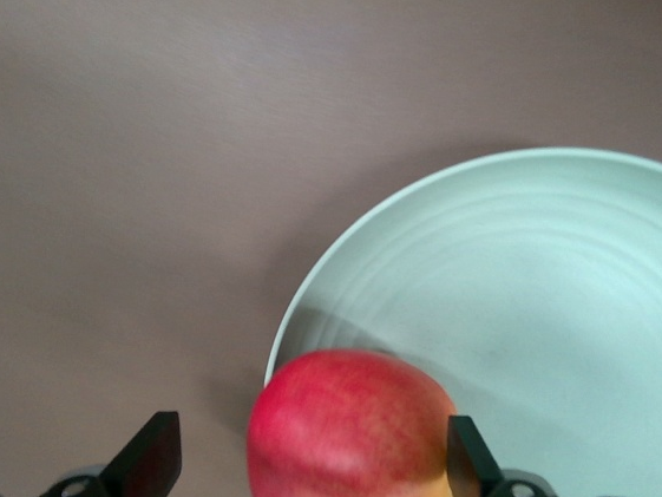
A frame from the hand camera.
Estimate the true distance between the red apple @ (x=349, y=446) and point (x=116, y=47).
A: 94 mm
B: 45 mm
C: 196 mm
C
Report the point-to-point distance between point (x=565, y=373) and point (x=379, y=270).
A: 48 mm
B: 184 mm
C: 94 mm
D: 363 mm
C
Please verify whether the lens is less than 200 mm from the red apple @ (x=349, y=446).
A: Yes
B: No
A
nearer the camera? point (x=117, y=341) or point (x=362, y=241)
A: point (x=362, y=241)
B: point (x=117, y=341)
A
